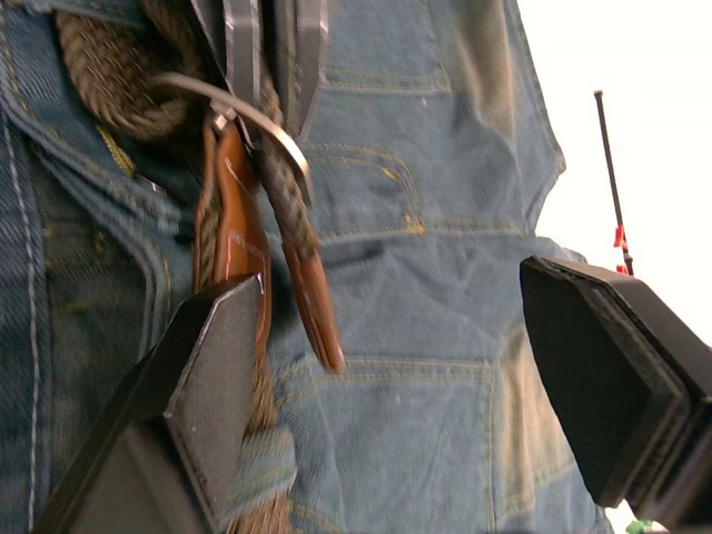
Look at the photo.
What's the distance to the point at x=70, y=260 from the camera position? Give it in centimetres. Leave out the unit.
10.5
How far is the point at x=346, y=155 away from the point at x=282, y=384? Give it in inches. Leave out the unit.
4.3
